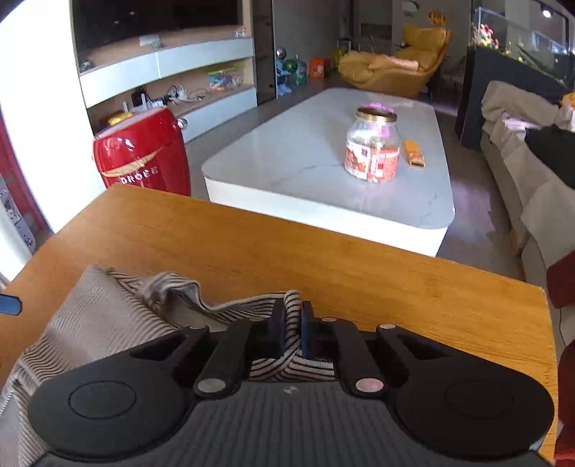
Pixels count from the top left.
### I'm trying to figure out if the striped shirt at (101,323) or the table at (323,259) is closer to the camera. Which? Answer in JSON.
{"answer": "striped shirt"}

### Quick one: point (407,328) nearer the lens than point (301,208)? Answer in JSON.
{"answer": true}

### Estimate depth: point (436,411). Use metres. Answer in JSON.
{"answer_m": 0.042}

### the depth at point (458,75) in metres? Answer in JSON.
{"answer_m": 3.123}

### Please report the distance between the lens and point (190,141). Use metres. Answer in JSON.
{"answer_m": 1.892}

